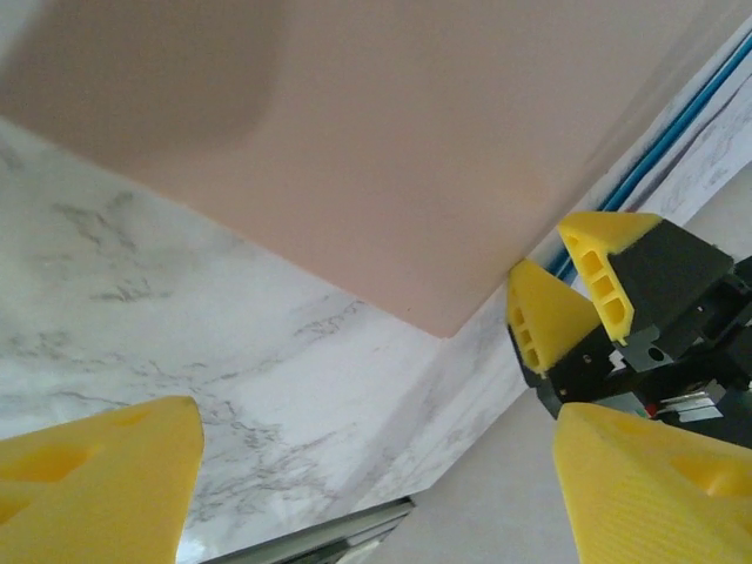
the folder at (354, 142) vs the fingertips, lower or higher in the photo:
higher
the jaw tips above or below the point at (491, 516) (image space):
above
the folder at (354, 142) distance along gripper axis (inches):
2
